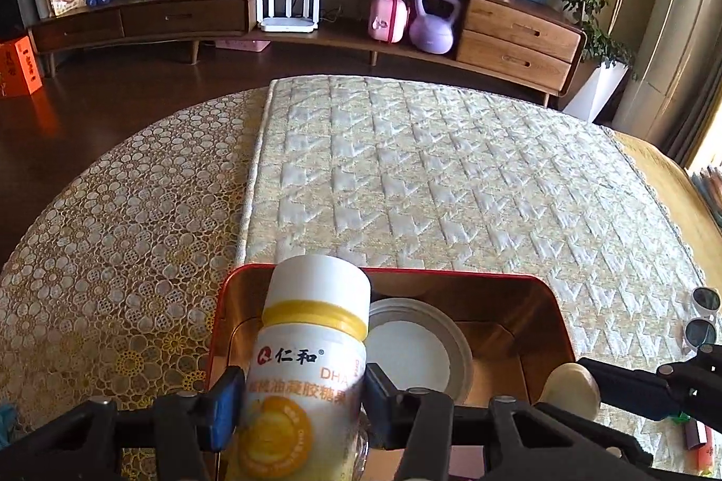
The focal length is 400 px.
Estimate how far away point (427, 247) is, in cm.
28.7
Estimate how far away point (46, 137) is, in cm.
123.1
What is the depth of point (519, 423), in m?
0.083
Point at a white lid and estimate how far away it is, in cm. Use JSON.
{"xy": [334, 281], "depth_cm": 14.5}
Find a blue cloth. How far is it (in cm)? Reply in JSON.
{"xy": [4, 414], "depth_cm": 18.4}
